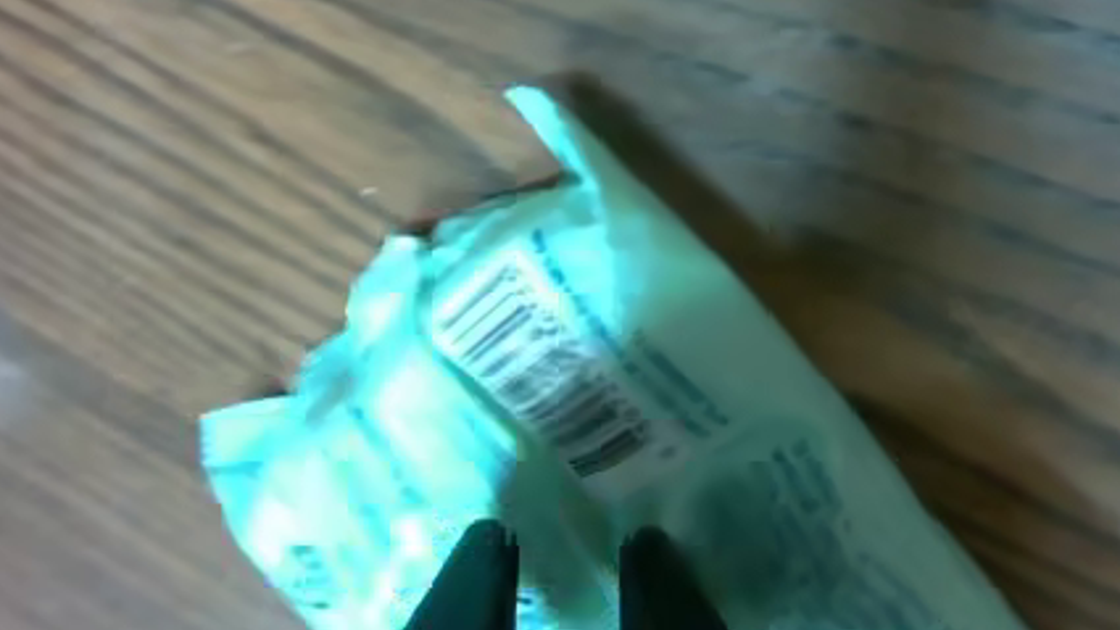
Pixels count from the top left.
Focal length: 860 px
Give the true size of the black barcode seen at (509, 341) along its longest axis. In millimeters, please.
That's around 25 millimeters.

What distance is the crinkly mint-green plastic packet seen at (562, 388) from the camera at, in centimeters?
The crinkly mint-green plastic packet seen at (562, 388) sits about 9.2 centimeters away.

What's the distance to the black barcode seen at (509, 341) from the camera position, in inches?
It's roughly 3.7 inches from the lens.

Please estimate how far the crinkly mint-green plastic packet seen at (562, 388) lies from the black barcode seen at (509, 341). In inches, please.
Straight line: 0.3 inches.

